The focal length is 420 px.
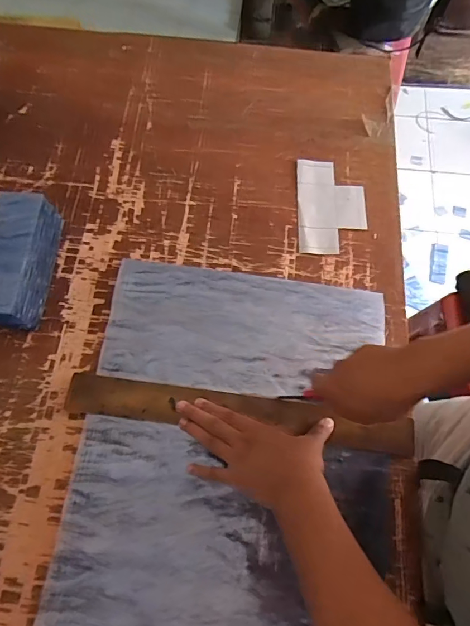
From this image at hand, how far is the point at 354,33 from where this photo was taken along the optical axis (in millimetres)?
1284

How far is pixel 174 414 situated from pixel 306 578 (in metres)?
0.242

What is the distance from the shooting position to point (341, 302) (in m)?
0.586

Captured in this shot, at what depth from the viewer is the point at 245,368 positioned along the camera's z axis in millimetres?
548

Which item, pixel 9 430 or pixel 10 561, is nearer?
pixel 10 561

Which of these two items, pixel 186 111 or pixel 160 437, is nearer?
pixel 160 437

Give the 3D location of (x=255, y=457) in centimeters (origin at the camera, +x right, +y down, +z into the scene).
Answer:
(2.3, 16.0, 45.9)

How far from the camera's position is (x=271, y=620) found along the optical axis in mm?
452

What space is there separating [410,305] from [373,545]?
1.211 metres

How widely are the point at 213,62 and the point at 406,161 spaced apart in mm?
1376

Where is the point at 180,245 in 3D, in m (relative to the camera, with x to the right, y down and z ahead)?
(-0.082, -0.100, 0.617)

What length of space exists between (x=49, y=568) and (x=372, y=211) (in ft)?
2.101

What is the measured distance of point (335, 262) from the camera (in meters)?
0.619

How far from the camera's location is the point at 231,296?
58.0 centimetres

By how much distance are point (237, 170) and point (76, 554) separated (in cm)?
56.9

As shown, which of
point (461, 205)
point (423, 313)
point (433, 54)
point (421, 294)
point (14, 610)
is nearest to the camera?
point (14, 610)

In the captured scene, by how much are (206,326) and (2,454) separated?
0.964ft

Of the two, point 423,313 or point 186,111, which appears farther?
point 423,313

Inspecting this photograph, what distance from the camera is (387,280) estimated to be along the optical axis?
61.3 cm

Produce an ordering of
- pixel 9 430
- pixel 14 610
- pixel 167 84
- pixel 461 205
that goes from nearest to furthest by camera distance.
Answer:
pixel 14 610, pixel 9 430, pixel 167 84, pixel 461 205

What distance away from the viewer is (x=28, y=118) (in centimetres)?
70.0

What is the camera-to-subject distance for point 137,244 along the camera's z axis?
2.021 ft

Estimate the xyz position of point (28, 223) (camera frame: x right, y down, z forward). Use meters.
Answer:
(-0.274, -0.119, 0.551)
